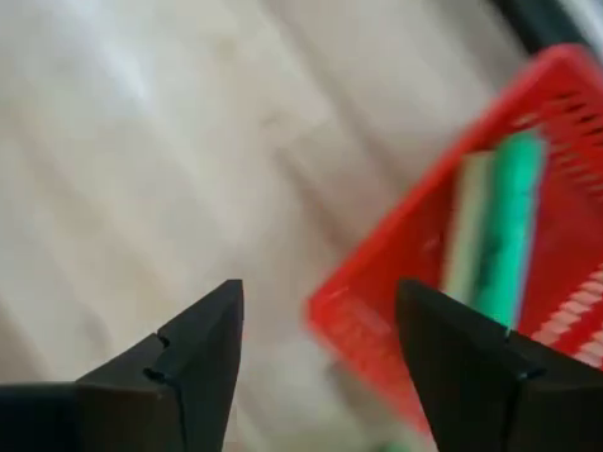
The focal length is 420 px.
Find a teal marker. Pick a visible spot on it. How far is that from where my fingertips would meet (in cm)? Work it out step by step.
Where the fingertips would meet: at (325, 296), depth ≈ 10.9 cm
Teal marker: at (518, 165), depth ≈ 17.8 cm
Ahead = object depth - fingertip depth = 17.8 - 10.9 = 6.9 cm
Right of the fingertips ≈ 9.0 cm
Down from the fingertips ≈ -4.5 cm
Distance = √(ahead² + right² + down²) = √(6.9² + 9.0² + (-4.5)²) = 12.2 cm
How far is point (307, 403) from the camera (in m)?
0.220
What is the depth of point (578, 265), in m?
0.206
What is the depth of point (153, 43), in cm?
22.6
